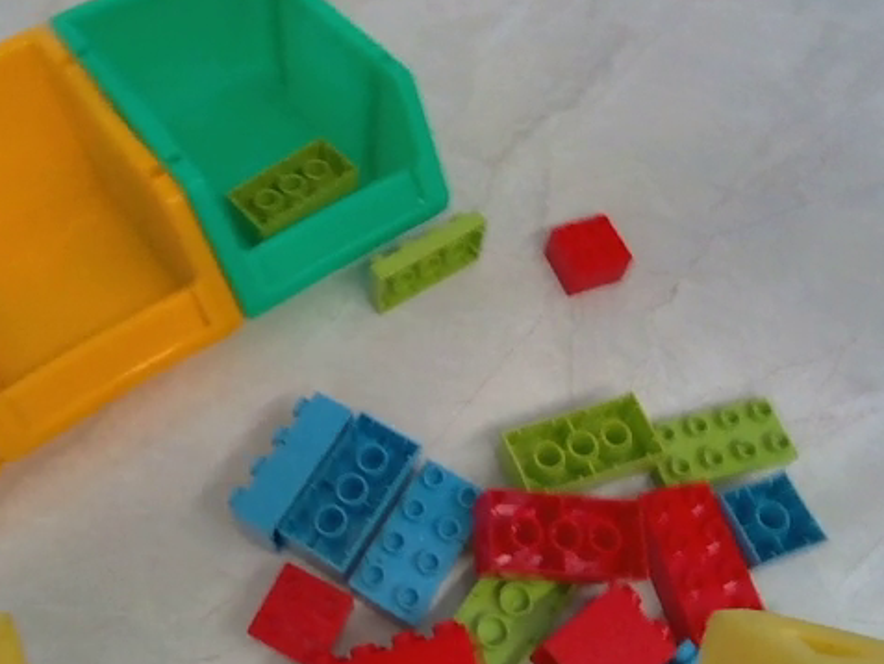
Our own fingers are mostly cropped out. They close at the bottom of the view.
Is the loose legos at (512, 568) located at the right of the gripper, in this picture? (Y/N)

Y

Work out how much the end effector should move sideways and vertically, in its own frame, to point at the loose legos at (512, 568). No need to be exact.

0.06 meters to the right, 0.11 meters down

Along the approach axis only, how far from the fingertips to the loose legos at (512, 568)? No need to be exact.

About 0.15 meters

